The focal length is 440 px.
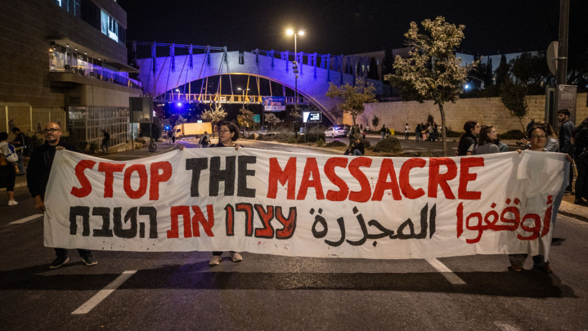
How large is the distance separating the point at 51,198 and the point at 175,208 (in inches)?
62.0

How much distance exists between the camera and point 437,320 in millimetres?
4086

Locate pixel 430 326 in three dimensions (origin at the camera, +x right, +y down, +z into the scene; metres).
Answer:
(1.24, 1.46, 3.96)

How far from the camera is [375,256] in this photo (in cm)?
520

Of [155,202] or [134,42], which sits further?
[134,42]

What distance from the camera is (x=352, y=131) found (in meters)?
39.8

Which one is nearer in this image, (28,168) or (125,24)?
(28,168)

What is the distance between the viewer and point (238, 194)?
550 centimetres

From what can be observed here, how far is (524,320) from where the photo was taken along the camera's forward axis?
13.4 ft

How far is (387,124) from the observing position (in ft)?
200

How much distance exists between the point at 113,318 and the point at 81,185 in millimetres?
2147

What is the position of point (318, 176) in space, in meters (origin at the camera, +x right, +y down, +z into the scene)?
(0.31, 0.14, 5.46)

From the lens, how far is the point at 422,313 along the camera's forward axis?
4.23m

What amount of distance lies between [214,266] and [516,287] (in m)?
3.67

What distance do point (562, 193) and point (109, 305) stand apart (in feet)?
17.7

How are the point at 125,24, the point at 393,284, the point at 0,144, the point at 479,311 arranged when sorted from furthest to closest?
the point at 125,24 → the point at 0,144 → the point at 393,284 → the point at 479,311

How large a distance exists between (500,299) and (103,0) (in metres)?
43.1

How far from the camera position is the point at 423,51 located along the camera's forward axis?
67.0ft

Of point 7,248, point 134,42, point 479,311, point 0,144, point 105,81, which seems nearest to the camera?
point 479,311

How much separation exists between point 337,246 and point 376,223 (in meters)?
0.56

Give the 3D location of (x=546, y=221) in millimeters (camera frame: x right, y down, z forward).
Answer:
(3055, 676, 5285)

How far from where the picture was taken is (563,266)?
5754 millimetres

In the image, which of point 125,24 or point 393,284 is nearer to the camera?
point 393,284
